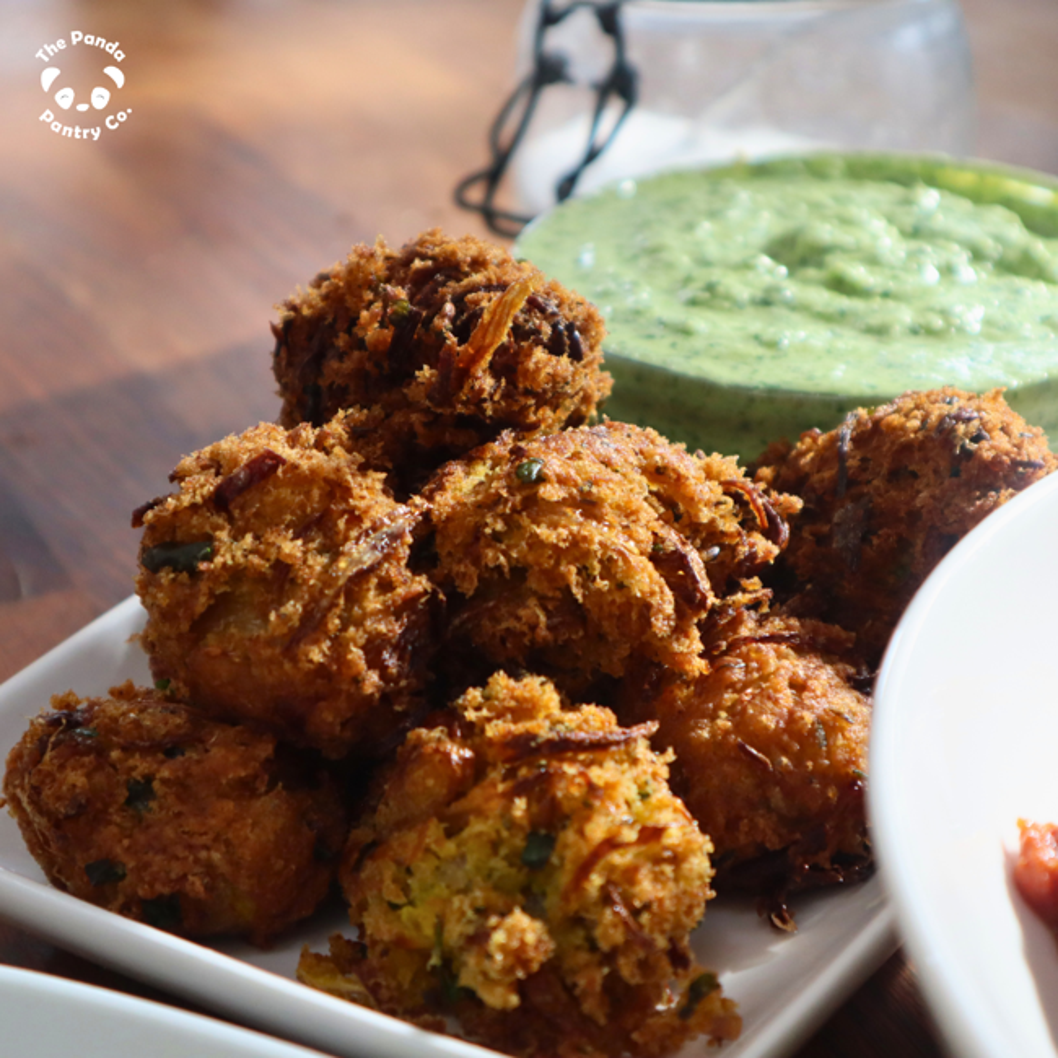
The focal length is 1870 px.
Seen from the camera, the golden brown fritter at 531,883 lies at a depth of 23 centimeters.
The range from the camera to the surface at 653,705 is 25 centimeters.
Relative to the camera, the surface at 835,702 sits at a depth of 25 centimeters.
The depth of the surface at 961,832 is 22 centimeters.
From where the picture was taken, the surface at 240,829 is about 24 centimeters away.
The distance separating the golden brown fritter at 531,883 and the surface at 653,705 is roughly 3 centimeters.
